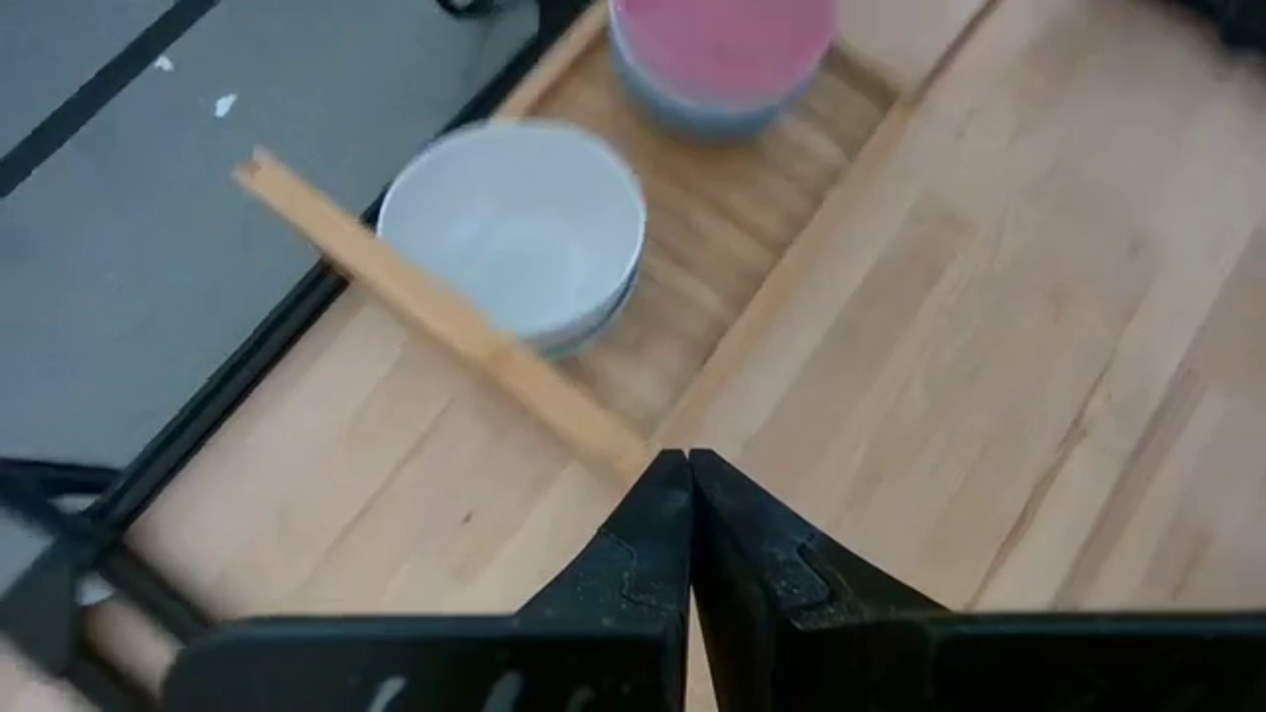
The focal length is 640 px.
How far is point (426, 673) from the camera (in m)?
0.034
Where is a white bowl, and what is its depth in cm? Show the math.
Position in the image: (511, 214)
Opposite edges: (431, 145), (624, 291)
Apparent span = sqrt((624 - 431)**2 + (291 - 145)**2) = 242 px
Real span ~ 14.4 cm
Distance = focal length * real span / apparent span = 640 * 14.4 / 242 = 38.1 cm
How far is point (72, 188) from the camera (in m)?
1.345
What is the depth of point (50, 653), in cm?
38.5
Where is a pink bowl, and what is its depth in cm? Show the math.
Position in the image: (732, 50)
Opposite edges: (630, 52), (825, 52)
Apparent span = 825 - 630 = 195 px
Real span ~ 12.6 cm
Distance = focal length * real span / apparent span = 640 * 12.6 / 195 = 41.4 cm
